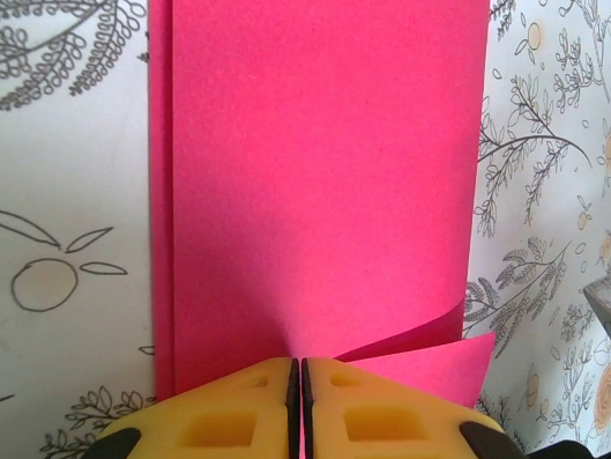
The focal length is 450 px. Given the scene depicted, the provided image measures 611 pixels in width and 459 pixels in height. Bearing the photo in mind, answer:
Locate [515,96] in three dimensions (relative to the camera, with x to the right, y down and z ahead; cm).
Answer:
(6.8, -4.3, 14.6)

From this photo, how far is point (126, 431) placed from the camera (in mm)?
64

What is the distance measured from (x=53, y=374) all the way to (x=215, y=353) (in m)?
0.027

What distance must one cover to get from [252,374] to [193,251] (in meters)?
0.025

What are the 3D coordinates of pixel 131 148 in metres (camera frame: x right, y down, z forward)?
(-0.027, -0.013, 0.069)

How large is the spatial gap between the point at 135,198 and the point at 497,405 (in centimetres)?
15.2

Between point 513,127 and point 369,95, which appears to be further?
point 513,127

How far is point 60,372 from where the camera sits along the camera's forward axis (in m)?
0.067

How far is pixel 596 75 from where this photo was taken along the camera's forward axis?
0.189 m

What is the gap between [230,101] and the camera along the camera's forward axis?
0.255 ft

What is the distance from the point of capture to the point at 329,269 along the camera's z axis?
0.324 ft

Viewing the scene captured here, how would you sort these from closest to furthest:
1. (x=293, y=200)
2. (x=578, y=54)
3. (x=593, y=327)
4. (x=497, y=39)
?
(x=293, y=200) < (x=497, y=39) < (x=578, y=54) < (x=593, y=327)

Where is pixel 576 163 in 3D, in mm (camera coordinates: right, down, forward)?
(112, -27, 187)

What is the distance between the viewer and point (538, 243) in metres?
0.172

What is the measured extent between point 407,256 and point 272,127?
0.168 ft

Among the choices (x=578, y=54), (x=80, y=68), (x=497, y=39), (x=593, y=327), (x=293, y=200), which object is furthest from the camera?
(x=593, y=327)

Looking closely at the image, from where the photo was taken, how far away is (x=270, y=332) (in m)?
0.091

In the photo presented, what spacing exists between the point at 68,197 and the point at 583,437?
272 millimetres

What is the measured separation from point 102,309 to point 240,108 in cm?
4.1

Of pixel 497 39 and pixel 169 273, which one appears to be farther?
pixel 497 39

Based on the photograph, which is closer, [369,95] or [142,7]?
[142,7]

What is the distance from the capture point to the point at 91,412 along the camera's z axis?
7.1 cm

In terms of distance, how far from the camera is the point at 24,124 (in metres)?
0.059
